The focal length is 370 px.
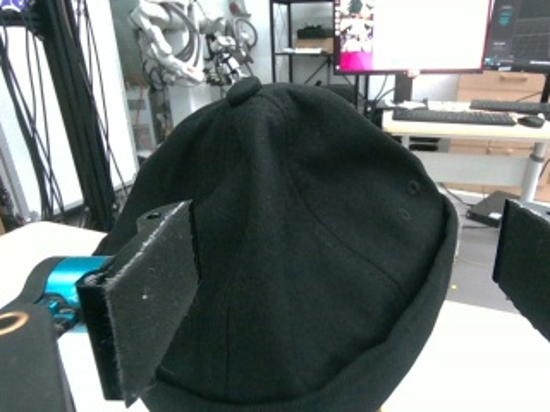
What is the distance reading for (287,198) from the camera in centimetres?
16.5

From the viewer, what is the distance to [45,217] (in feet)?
4.247

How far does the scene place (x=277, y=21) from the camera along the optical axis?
3097mm

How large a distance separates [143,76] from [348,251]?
3078 mm

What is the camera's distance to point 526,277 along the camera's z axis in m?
0.085

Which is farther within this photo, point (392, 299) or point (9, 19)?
point (9, 19)

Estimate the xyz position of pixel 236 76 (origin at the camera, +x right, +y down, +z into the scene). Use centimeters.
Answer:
(-29.9, -102.8, 299.0)

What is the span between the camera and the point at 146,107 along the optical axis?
290.4 centimetres

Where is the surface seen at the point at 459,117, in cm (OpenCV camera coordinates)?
(67.5, -32.4, 130.6)

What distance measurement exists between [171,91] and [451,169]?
2179mm

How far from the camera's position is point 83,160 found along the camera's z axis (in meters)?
1.365

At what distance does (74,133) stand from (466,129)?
4.374ft

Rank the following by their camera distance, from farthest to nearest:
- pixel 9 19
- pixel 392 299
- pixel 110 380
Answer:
1. pixel 9 19
2. pixel 392 299
3. pixel 110 380

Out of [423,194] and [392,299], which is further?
[423,194]

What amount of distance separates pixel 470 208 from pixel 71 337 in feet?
6.849

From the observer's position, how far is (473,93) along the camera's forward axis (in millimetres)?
2137

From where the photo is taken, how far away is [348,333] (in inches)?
6.00
